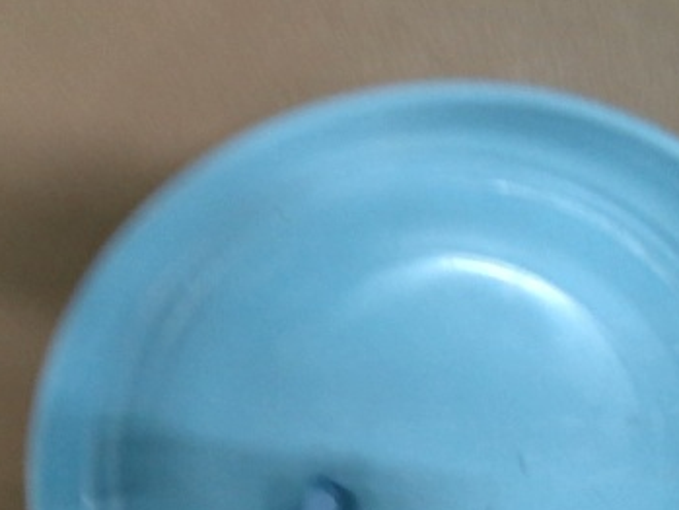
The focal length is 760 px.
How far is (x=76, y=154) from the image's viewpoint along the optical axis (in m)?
0.190

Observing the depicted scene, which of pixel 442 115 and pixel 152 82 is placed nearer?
pixel 442 115

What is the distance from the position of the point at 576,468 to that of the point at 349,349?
0.218ft

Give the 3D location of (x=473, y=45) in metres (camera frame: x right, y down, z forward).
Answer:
(0.032, -0.050, 0.186)

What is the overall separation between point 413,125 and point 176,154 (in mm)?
61

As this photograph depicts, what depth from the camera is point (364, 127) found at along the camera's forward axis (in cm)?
16.7

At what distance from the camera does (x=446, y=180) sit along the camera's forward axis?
179 millimetres

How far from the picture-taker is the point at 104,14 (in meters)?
0.186

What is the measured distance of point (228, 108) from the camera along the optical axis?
0.618 ft

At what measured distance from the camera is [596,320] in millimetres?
188

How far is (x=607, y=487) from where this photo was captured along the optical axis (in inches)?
7.61

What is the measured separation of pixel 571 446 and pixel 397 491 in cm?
4.6

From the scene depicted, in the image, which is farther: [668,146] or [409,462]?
[409,462]

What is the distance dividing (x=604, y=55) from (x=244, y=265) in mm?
100

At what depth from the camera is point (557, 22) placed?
0.185m

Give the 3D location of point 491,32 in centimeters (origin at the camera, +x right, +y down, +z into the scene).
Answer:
(3.6, -5.3, 18.6)

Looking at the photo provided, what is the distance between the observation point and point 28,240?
19.3 cm

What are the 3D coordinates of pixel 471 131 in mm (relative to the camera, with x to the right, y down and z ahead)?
(29, -27, 170)

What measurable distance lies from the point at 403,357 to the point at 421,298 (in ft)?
0.051
